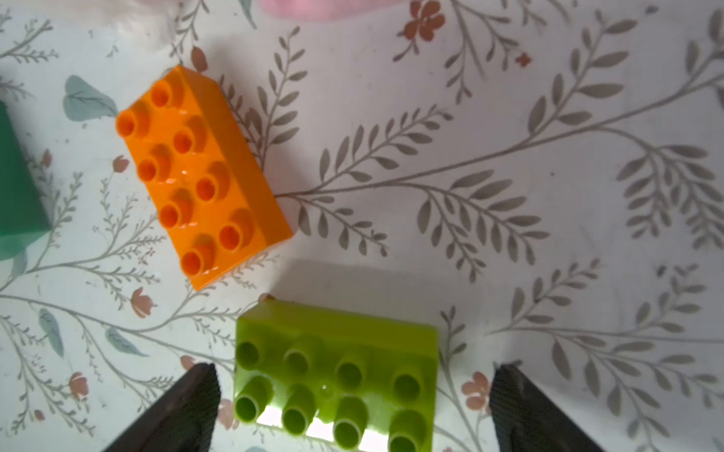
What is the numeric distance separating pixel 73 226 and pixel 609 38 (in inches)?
8.58

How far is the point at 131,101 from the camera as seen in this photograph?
13.4 cm

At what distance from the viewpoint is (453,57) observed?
0.10 m

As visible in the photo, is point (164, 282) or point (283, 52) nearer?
point (283, 52)

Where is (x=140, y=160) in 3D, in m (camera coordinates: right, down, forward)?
(-0.076, -0.021, 0.110)

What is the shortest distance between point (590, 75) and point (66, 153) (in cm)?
20.8

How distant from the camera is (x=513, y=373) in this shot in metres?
0.09

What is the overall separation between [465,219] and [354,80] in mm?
59

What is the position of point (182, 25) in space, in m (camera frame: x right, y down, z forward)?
(-0.072, -0.076, 0.125)

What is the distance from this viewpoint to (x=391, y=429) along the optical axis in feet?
0.33

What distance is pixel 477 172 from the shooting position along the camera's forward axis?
0.349ft

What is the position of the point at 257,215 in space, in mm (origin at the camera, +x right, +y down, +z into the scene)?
(-34, -3, 107)

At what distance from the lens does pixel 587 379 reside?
106mm

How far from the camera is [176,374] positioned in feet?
0.46

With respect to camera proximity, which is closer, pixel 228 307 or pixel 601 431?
pixel 601 431

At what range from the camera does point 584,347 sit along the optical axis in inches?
4.15

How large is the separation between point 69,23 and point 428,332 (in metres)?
0.19

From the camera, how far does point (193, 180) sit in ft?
0.36

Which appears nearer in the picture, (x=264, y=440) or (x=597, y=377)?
(x=597, y=377)

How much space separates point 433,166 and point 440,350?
5.8 cm
